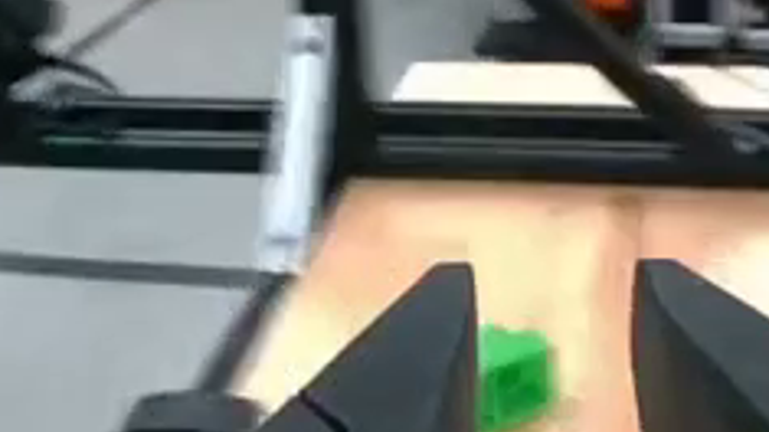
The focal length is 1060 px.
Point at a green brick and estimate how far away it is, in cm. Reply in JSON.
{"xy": [518, 381], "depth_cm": 45.0}
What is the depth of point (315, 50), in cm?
61.2
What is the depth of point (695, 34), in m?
2.27
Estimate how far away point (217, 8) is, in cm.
351.0
